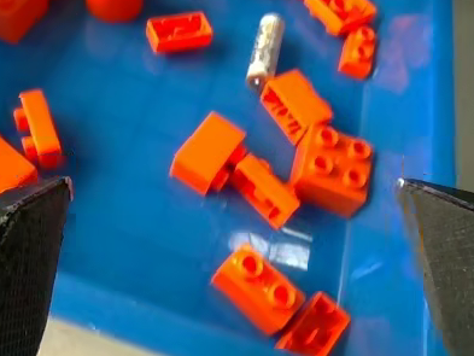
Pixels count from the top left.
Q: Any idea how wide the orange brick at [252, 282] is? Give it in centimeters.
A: It measures about 1.9 cm.
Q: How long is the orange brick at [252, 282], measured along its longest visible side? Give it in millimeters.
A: About 29 mm.
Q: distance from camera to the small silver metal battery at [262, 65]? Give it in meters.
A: Depth: 0.223 m.
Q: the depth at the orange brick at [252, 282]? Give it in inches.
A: Roughly 6.5 in.
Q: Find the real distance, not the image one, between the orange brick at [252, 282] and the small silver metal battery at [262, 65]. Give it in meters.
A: Roughly 0.105 m in a straight line.
